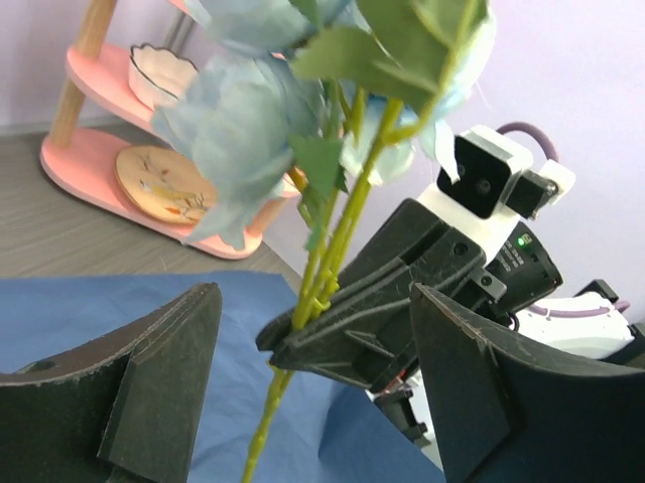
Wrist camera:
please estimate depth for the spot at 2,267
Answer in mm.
Estimated at 482 mm.
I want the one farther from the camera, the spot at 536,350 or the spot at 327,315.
My answer is the spot at 327,315.
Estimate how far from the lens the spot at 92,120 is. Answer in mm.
Approximately 740 mm.
